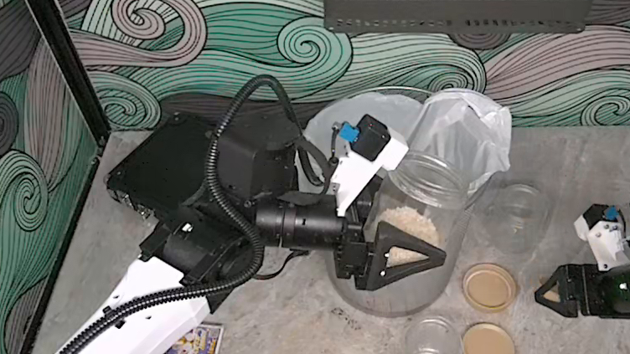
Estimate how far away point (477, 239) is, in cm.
107.4
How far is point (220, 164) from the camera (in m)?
0.531
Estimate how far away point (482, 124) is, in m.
0.863
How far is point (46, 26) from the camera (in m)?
1.052
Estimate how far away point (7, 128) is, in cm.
96.0
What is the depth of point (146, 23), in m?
1.093
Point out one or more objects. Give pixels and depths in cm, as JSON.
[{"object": "clear plastic rice jar", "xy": [518, 217], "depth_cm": 99.5}]
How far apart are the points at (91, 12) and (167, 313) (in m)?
0.798
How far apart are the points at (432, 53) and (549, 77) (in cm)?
23.7
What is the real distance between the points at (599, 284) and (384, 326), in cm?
34.4
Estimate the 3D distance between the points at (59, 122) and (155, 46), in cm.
22.5
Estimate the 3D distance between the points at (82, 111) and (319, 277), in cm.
59.5
